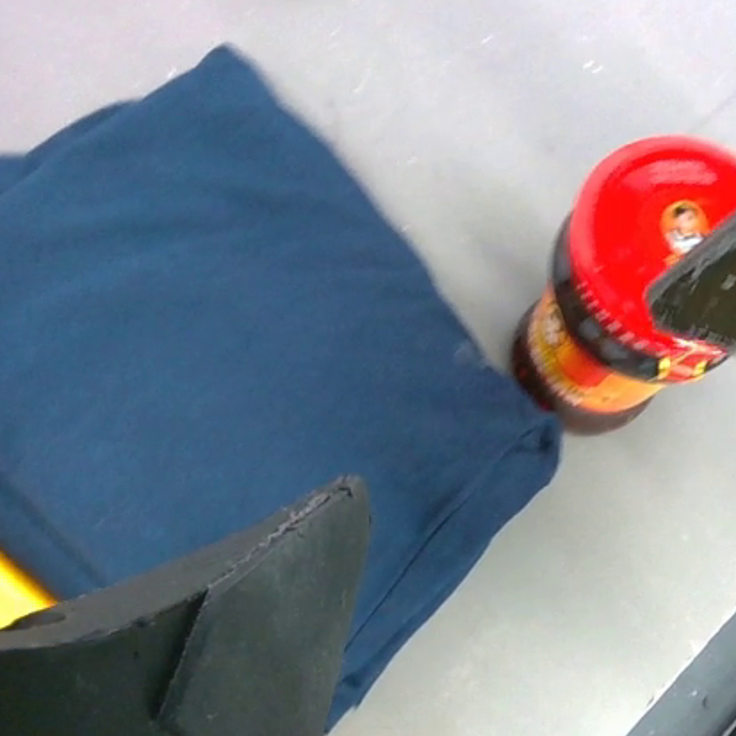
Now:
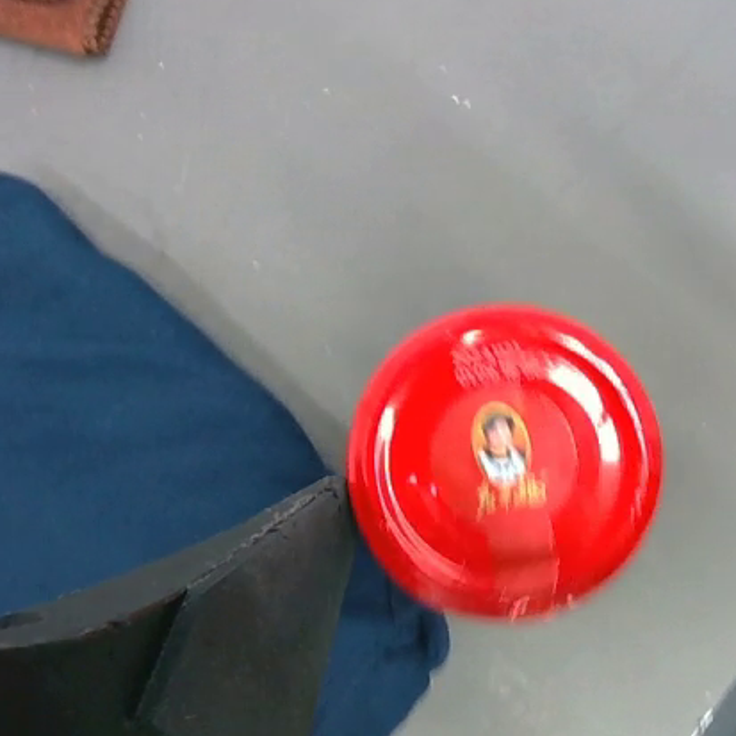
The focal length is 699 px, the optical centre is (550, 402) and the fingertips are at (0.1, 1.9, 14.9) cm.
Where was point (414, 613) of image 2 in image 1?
[541, 422]
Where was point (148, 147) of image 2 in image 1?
[339, 55]
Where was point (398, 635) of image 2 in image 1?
[526, 435]
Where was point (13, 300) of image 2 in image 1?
[227, 140]
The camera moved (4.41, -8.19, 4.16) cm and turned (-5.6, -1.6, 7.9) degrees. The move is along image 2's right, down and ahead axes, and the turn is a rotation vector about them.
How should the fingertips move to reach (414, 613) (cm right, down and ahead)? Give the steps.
Same point in image 1: (541, 422)
Lens distortion: small
With the camera's turn undone = (541, 422) rotated by (5.6, 1.6, -7.9) degrees = (559, 354)
Disparity in y = 354 − 613 = -259 px
Pixels from centre = 354 − 402 = -48 px
Depth = (focal length × move down − pixels from centre × move ahead) ÷ disparity = (699 × (-8.19) − (-48) × 4.16) ÷ (-259) = (-5724.81 − (-199.68)) ÷ (-259) = -5525.13 ÷ (-259) = 21.3 cm
Right of the camera = (x − centre x) × depth ÷ focal length = (414 − 550) × 21.3 ÷ 699 = -4.1 cm
Down from the camera = (y − centre y) × depth ÷ focal length = (613 − 402) × 21.3 ÷ 699 = 6.4 cm
Offset = (right, down, depth) − fingertips = (-4.1, 6.4, 21.3) − (0.1, 1.9, 14.9) = (-4.2, 4.5, 6.4) cm
Would the fingertips close on that exact spot? no
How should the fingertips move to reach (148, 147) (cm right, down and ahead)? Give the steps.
Same point in image 1: (339, 55)
Lens distortion: small
With the camera's turn undone = (339, 55) rotated by (5.6, 1.6, -7.9) degrees = (297, 2)
Disparity in x = 297 − 148 = 149 px
Pixels from centre = 297 − 550 = -253 px
Depth = (focal length × move right − pixels from centre × move ahead) ÷ disparity = (699 × 4.41 − (-253) × 4.16) ÷ 149 = (3082.59 − (-1052.48)) ÷ 149 = 4135.07 ÷ 149 = 27.8 cm
Right of the camera ≈ -16.3 cm
Down from the camera ≈ -10.3 cm
Offset = (right, down, depth) − fingertips = (-16.3, -10.3, 27.8) − (0.1, 1.9, 14.9) = (-16.4, -12.2, 12.9) cm
Would the fingertips close on that exact spot? no
